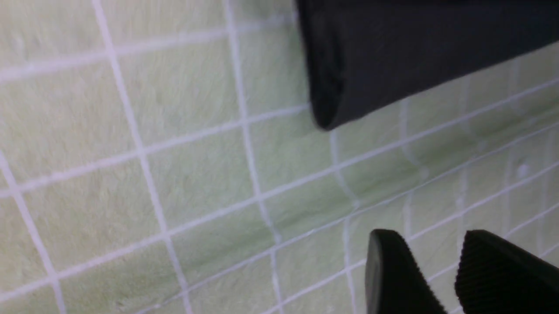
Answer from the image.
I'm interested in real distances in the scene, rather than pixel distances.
The distance from pixel (309, 226) to pixel (358, 125) is 6.3 cm.
The camera is separated from pixel (101, 247) by 17.4 cm.
Of pixel (309, 226) and pixel (439, 252), the one nearer the lens is pixel (309, 226).
Along the camera's viewing axis, pixel (381, 16) is 15.8 cm out.
The range from the camera to pixel (231, 29) is 17.0 cm.
The distance of pixel (439, 252) from pixel (381, 16) is about 18.8 cm.
The camera is separated from pixel (358, 125) by 21.9 cm.
In this image, the depth of pixel (417, 149) is roughly 24.3 cm.
